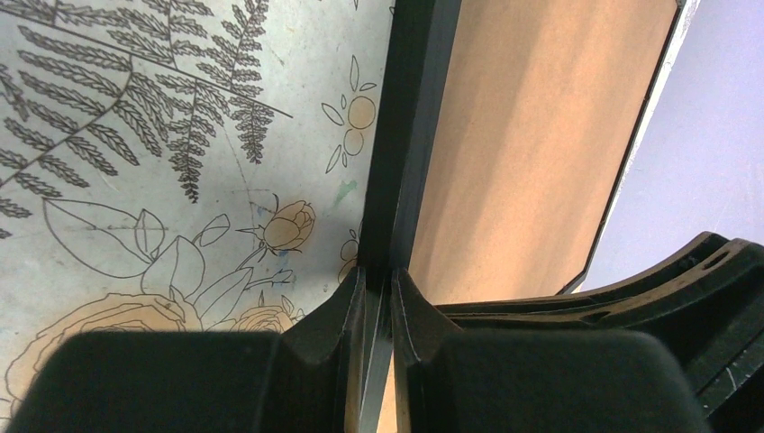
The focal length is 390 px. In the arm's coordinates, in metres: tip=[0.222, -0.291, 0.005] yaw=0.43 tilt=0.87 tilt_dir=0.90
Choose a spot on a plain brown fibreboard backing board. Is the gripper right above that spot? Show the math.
Plain brown fibreboard backing board: pixel (555, 58)
Where the gripper would land: (362, 260)
Error right in the image ~ 0.159 m
Error up in the image ~ 0.061 m
Image right, in the arm's axes = (cos(yaw), sin(yaw)) = (cos(0.43), sin(0.43)) = (0.909, 0.417)
Image up, in the arm's axes = (-sin(yaw), cos(yaw)) = (-0.417, 0.909)
Move = error right * image right + error up * image up = 0.159 * (0.909, 0.417) + 0.061 * (-0.417, 0.909) = (0.119, 0.122) m
Goal = tip + move = (0.222, -0.291) + (0.119, 0.122) = (0.341, -0.169) m
Distance to move = sqrt(0.119**2 + 0.122**2) = 0.170 m
Lined up (within 0.02 m)? 0.170 >= 0.02, so no
